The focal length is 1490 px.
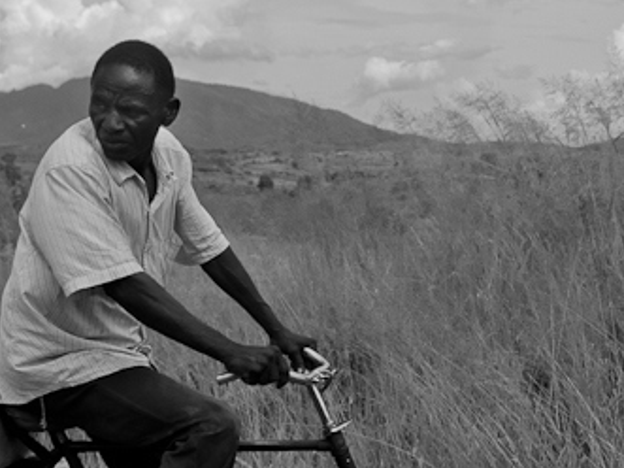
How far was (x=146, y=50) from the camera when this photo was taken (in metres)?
4.25

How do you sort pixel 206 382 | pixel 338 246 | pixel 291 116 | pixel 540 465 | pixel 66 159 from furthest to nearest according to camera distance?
pixel 291 116
pixel 338 246
pixel 206 382
pixel 540 465
pixel 66 159

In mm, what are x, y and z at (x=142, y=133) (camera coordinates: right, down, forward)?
(-453, -270, 4180)

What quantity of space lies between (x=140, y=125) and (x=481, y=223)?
4.43 metres

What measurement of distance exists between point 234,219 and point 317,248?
1880 mm

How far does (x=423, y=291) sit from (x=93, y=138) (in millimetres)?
3866

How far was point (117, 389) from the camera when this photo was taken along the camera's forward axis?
421 cm

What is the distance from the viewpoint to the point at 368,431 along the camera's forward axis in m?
6.78

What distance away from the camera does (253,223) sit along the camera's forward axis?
424 inches

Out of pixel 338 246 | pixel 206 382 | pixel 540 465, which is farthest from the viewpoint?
pixel 338 246

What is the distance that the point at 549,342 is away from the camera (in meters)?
6.68

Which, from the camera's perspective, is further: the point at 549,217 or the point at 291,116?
the point at 291,116

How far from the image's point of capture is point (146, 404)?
418 centimetres

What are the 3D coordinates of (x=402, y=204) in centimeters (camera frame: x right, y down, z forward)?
(57, -18, 941)

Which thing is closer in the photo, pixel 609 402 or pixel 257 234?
pixel 609 402

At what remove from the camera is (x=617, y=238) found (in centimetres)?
720

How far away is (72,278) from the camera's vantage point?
4036 mm

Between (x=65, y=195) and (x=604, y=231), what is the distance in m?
4.13

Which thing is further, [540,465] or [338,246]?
[338,246]

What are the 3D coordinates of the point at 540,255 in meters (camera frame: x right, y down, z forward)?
(1.17, 0.11, 7.61)

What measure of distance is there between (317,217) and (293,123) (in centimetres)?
126

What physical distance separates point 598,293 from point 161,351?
228 cm

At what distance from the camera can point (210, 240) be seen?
4.67 metres
